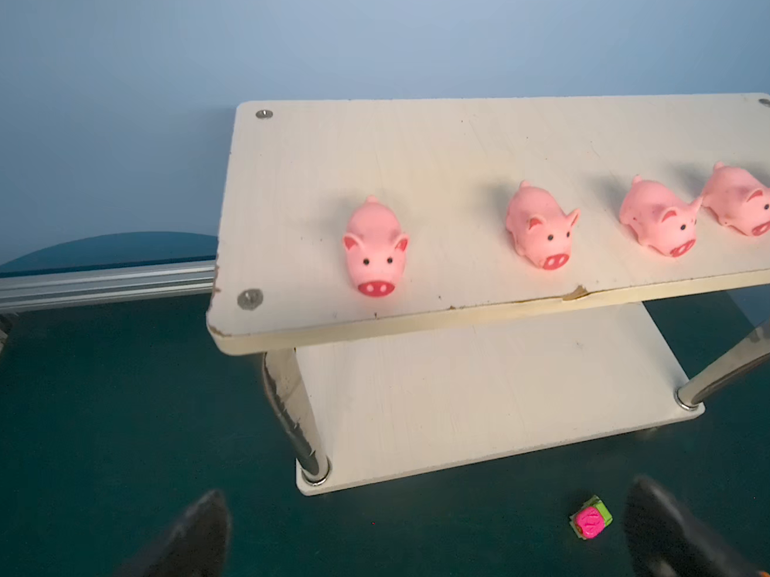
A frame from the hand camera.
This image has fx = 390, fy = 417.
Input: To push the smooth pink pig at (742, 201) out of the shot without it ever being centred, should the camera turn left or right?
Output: left
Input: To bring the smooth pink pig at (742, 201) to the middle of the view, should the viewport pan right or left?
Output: right
